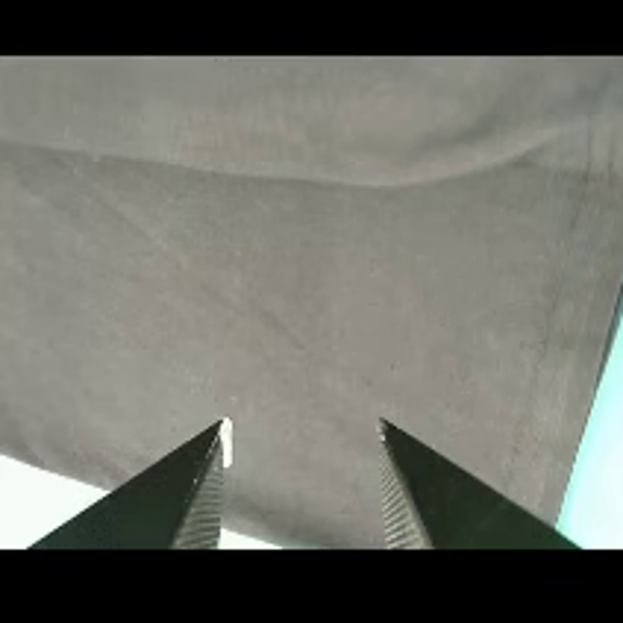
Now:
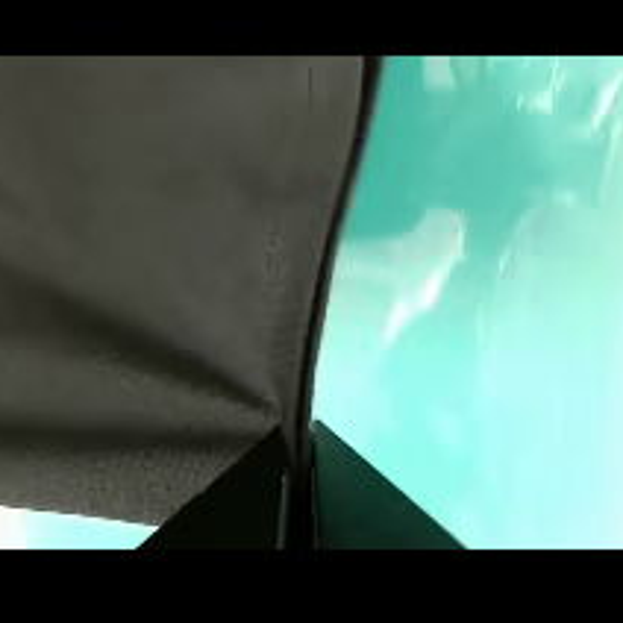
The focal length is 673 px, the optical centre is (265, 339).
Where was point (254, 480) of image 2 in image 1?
on the gripper
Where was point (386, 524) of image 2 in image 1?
on the gripper
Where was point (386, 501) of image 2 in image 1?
on the gripper
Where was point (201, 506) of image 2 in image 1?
on the gripper
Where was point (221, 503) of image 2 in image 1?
on the gripper
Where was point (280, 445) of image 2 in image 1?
on the gripper
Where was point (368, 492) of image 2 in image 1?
on the gripper
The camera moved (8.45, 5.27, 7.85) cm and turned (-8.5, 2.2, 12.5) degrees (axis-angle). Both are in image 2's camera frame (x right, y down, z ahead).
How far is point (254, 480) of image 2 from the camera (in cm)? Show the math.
Match in image 1: it moves with the camera, so can't triangulate
Depth ≈ 12.8 cm
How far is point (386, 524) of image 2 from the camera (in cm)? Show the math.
Match in image 1: it moves with the camera, so can't triangulate
Depth ≈ 10.9 cm
